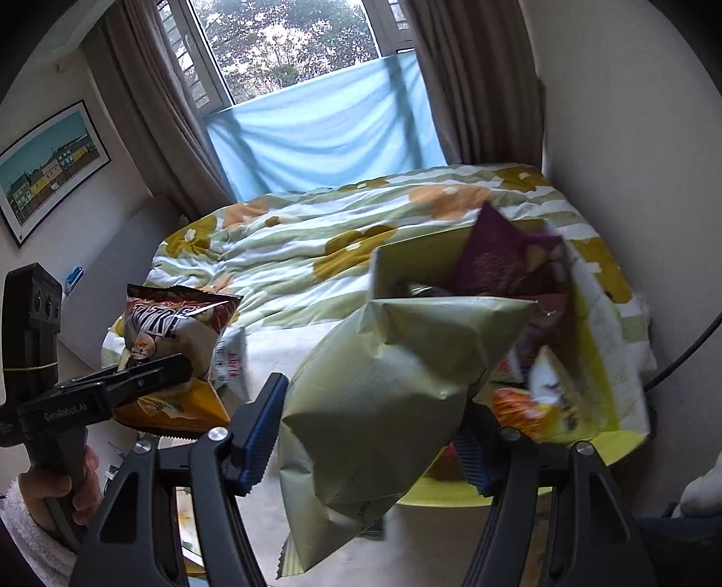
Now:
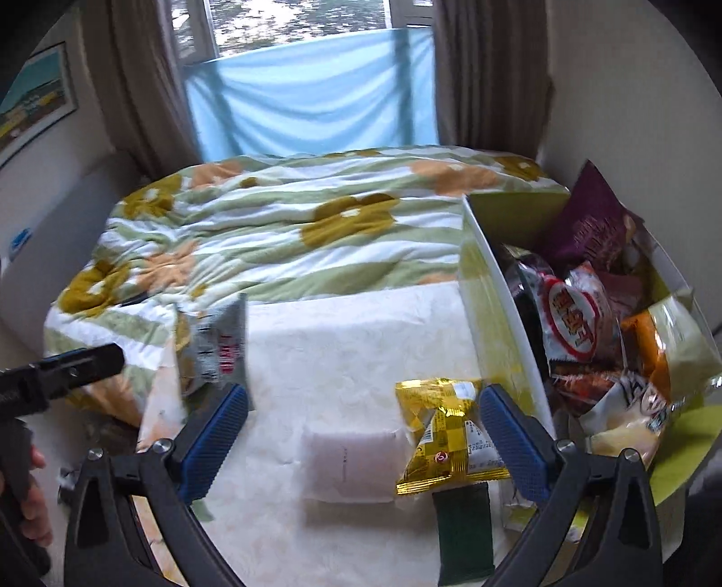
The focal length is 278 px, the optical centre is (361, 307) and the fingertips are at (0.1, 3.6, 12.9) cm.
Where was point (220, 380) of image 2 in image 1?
[229, 381]
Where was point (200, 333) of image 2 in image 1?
[217, 352]
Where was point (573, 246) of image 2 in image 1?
[475, 278]
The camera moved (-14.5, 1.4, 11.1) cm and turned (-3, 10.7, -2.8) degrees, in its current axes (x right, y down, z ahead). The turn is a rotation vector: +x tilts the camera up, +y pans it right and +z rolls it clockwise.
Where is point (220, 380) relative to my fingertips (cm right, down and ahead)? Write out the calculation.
Match in image 1: (229, 381)
Lens distortion: too large to triangulate
Depth ≈ 24.0 cm
Right of the camera ≈ -13.8 cm
Down from the camera ≈ 7.1 cm
From the fingertips = (right, down, depth) - fingertips = (-13.8, 7.1, 24.0) - (0.1, 3.6, 12.9) = (-13.9, 3.5, 11.1) cm
Would closing now pinch that exact spot? no
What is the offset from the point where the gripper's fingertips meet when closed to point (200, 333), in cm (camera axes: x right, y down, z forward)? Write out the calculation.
Match in image 1: (217, 352)
Lens distortion: too large to triangulate
Depth ≈ 24.2 cm
Right of the camera ≈ -16.1 cm
Down from the camera ≈ 2.5 cm
From the fingertips = (right, down, depth) - fingertips = (-16.1, 2.5, 24.2) - (0.1, 3.6, 12.9) = (-16.2, -1.1, 11.3) cm
Would closing now pinch that exact spot? no
